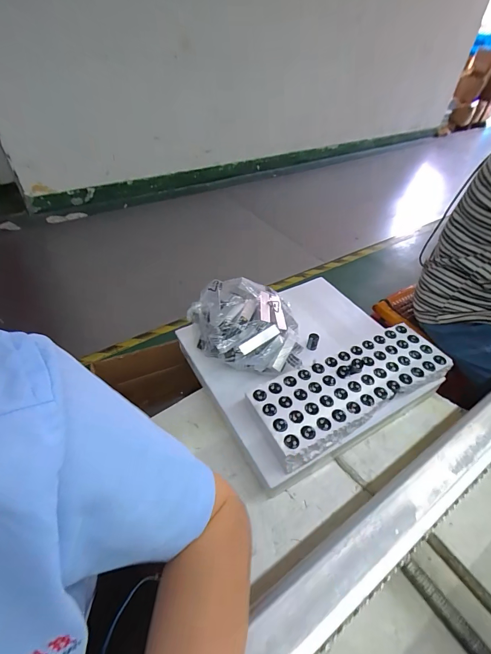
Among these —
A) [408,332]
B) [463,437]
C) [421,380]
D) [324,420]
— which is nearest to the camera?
[463,437]

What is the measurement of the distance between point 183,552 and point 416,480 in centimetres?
24.3

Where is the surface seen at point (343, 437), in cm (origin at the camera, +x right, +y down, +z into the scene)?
(16.7, 19.0, 55.8)

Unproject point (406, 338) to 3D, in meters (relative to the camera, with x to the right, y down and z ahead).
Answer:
(0.336, 0.024, 0.682)

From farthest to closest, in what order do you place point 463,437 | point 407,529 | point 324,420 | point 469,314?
point 469,314 → point 324,420 → point 463,437 → point 407,529

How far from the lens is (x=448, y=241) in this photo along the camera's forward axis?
32.66 inches

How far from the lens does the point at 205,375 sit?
26.07 inches

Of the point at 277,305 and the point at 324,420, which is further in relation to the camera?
the point at 277,305

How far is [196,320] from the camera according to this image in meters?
0.662

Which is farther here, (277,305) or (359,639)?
(277,305)

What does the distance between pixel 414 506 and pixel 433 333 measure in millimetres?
672

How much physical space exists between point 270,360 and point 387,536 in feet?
1.159

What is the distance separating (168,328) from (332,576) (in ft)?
4.664

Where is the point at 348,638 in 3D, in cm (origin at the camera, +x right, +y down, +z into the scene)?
(10.5, 31.9, 33.4)

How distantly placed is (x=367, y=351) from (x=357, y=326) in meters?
0.121

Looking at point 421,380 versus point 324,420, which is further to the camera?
point 421,380

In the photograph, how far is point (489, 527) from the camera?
423mm

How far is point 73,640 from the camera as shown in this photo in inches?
7.11

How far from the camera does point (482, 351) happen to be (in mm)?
792

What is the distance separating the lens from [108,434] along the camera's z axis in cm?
19.6

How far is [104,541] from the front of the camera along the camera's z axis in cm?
20.0

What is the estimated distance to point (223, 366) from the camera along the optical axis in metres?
0.667

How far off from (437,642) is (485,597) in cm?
6.8
